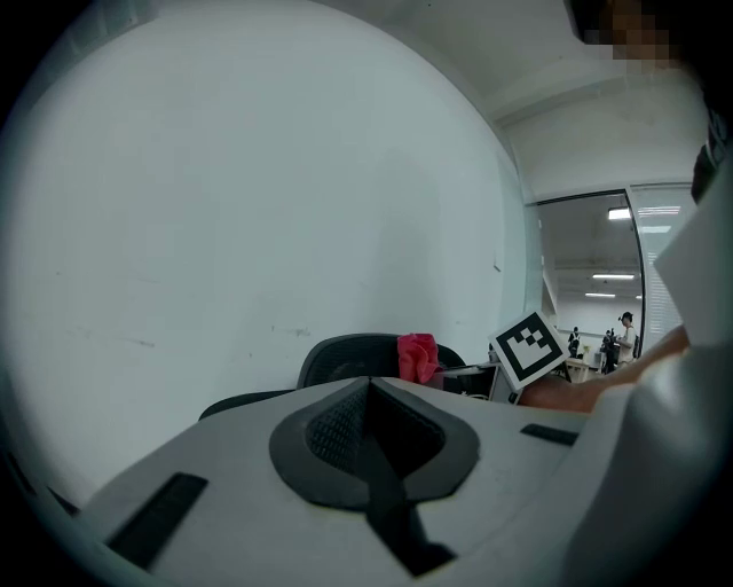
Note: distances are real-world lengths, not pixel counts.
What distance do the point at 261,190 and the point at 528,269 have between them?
1.306m

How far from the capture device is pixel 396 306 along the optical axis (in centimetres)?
39.2

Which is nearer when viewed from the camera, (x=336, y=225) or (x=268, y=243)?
(x=268, y=243)

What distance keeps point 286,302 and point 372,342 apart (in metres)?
0.159

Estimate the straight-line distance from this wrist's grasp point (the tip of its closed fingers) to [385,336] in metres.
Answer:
0.149

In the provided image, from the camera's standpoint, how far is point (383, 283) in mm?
372

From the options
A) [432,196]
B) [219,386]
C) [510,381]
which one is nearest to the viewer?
[510,381]

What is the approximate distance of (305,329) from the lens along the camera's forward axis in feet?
0.961

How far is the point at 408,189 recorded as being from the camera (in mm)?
407

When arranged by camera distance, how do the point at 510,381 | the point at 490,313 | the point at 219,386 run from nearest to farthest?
the point at 510,381 → the point at 219,386 → the point at 490,313

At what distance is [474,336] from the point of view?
0.587m

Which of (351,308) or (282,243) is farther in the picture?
(351,308)

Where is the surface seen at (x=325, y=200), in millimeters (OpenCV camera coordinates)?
(-81, -180, 305)

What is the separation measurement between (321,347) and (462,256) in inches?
20.99

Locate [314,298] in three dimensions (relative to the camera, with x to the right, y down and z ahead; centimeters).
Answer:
(-9.5, 1.0, 30.1)

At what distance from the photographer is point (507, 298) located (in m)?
0.754

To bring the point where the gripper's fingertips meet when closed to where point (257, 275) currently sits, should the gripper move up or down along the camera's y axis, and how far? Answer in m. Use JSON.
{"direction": "up", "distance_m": 0.082}

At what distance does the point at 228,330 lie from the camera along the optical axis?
230 mm

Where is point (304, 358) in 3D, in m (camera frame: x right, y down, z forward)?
(-0.115, 0.118, 0.291)

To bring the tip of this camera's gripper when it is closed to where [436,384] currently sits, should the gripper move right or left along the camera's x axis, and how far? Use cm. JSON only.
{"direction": "right", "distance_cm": 8.4}

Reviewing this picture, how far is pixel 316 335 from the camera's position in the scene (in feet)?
0.992

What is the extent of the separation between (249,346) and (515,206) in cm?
152.7

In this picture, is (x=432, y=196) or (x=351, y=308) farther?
(x=432, y=196)

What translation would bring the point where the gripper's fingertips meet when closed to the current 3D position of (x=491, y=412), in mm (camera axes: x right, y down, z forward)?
(47, -1, -52)

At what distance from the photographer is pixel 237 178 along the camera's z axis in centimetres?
22.3

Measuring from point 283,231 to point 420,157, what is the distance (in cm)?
46.0

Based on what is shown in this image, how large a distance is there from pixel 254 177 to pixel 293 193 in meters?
0.077
